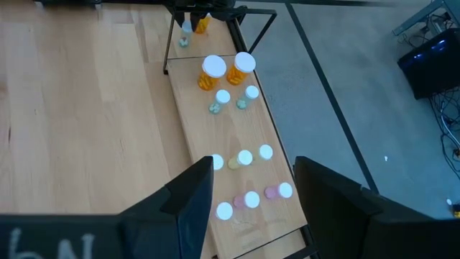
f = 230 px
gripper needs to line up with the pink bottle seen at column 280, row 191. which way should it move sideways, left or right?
Right.
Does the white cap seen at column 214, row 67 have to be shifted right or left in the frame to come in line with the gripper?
Right.
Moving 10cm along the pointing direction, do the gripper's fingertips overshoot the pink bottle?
No.
